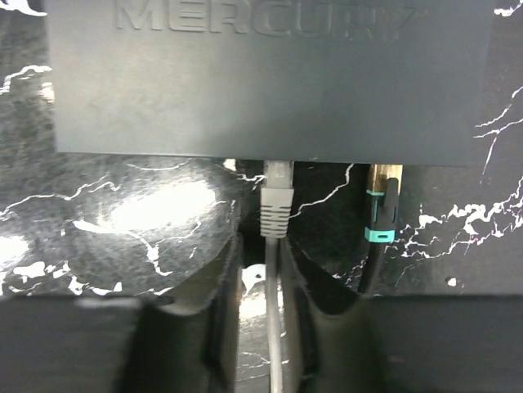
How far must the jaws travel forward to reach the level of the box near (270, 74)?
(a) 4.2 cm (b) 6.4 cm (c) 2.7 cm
c
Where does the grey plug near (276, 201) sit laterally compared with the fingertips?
right by 0.7 cm
